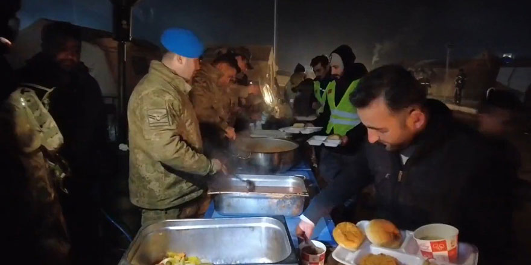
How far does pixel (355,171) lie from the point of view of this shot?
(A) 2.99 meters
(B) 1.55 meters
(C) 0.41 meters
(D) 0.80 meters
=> (A) 2.99 meters
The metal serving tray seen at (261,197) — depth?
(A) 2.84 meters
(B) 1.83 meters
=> (A) 2.84 meters
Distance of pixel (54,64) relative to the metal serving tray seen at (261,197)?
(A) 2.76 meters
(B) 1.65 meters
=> (B) 1.65 meters
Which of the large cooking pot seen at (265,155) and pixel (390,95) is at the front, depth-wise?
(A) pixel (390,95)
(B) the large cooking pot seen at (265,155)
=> (A) pixel (390,95)
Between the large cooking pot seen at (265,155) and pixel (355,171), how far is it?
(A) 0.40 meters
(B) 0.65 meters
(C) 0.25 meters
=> (B) 0.65 meters
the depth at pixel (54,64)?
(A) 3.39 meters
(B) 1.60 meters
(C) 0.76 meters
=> (A) 3.39 meters
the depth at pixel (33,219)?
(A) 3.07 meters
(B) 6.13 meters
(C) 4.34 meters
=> (A) 3.07 meters
